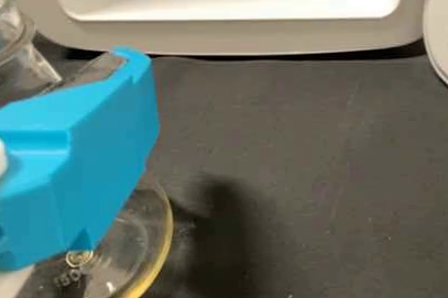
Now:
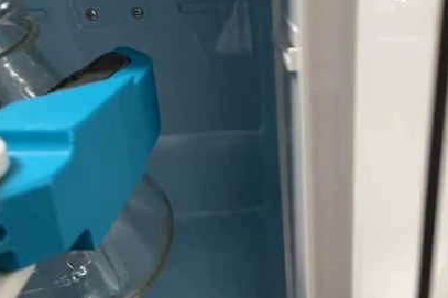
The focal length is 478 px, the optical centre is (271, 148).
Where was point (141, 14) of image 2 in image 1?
out of view
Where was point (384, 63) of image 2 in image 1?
out of view
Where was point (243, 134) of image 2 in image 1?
out of view
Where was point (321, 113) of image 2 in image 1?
out of view
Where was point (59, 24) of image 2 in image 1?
out of view
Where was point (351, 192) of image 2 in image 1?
out of view
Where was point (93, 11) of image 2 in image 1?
out of view
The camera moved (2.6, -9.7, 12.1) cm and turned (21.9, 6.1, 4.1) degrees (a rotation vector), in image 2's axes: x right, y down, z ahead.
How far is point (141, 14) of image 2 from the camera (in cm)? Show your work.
Match in image 1: out of view, so can't triangulate
Estimated depth ≈ 31.7 cm
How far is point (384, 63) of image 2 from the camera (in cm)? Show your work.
Match in image 1: out of view, so can't triangulate
Estimated depth ≈ 12.0 cm
